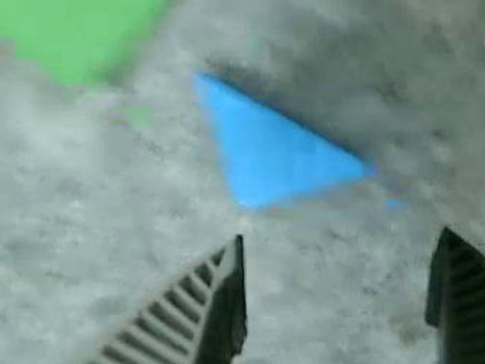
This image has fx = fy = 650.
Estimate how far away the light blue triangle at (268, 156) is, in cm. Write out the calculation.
True span ~ 2.4 cm
Opposite edges: (242, 205), (290, 116)
Span in the image = sqrt((290 - 242)**2 + (205 - 116)**2) = 101 px
Depth = focal length * true span / span in the image = 650 * 2.4 / 101 = 15.4 cm
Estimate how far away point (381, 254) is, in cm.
16.3
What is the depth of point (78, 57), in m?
0.151
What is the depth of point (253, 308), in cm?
16.6
